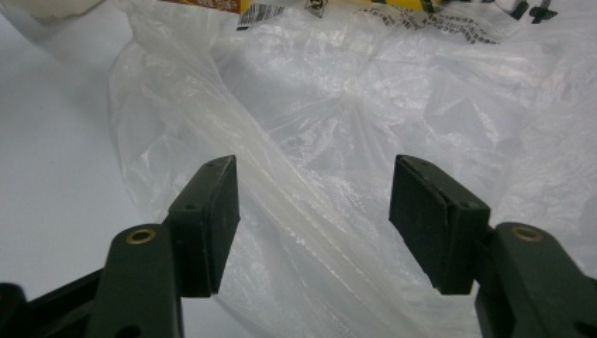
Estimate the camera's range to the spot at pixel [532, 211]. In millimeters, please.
130 mm
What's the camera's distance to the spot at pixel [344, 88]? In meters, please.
0.19 m
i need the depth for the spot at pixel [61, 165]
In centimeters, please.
21 cm
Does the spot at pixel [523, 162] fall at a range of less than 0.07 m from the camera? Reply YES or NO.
NO
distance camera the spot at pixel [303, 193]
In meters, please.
0.16 m
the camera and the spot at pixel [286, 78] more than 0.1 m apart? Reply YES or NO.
YES
